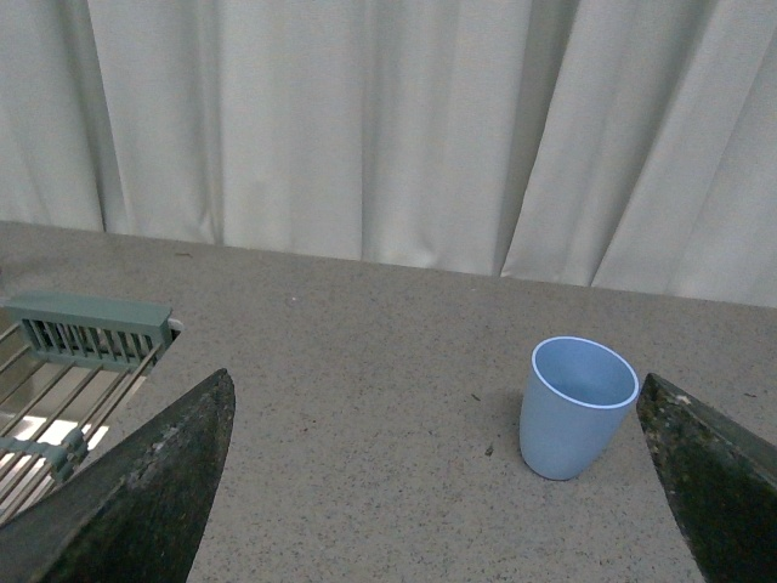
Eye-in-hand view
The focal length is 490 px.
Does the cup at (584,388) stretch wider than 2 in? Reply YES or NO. YES.
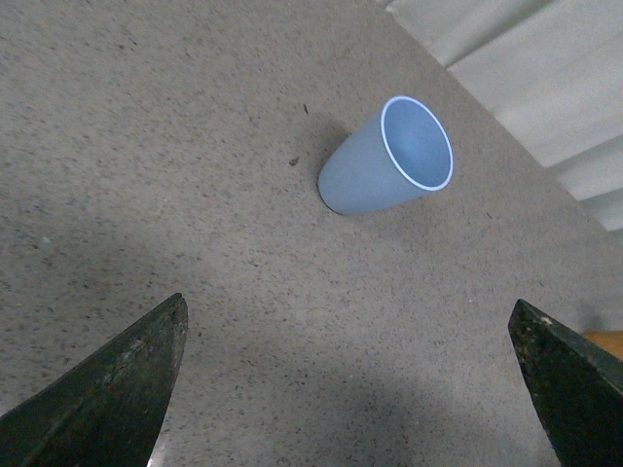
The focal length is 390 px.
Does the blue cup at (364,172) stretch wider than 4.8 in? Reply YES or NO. NO.
